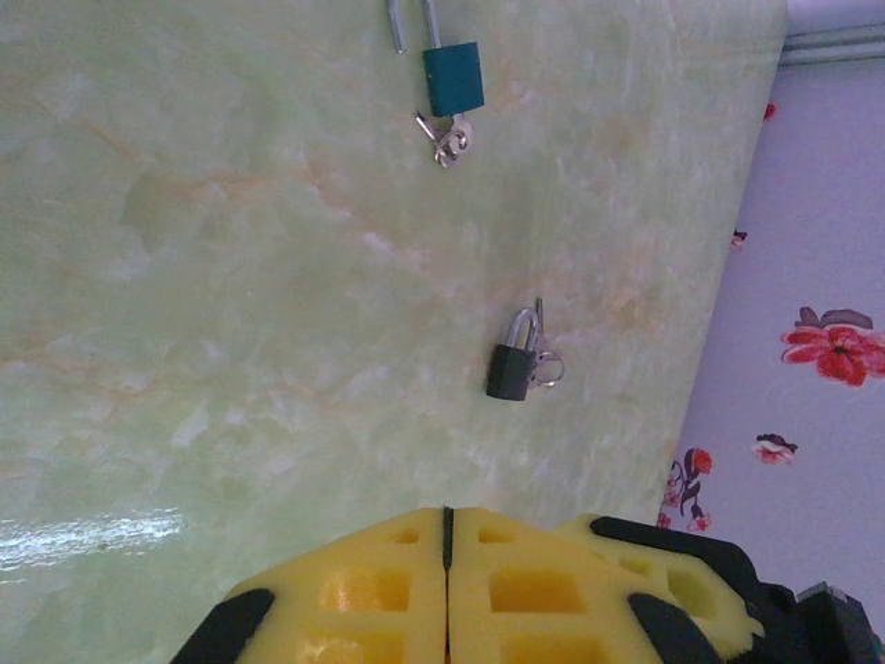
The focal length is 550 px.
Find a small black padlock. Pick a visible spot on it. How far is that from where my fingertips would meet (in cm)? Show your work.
Where the fingertips would meet: at (448, 501), depth ≈ 9.5 cm
Small black padlock: at (512, 365), depth ≈ 28.7 cm
Ahead = object depth - fingertip depth = 28.7 - 9.5 = 19.2 cm
Right of the fingertips ≈ 3.6 cm
Down from the fingertips ≈ -1.2 cm
Total distance = √(ahead² + right² + down²) = √(19.2² + 3.6² + (-1.2)²) = 19.6 cm
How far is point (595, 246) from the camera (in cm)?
36.1
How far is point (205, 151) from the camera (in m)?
0.152
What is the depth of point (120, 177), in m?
0.136
